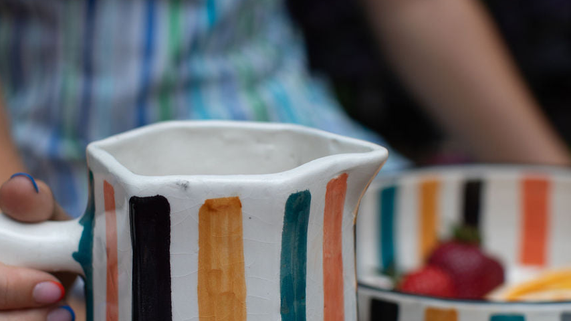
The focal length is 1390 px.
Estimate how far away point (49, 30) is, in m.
0.940
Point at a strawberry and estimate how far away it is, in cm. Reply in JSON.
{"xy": [467, 266], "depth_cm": 68.7}
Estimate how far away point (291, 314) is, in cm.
49.6
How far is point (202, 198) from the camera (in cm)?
48.1
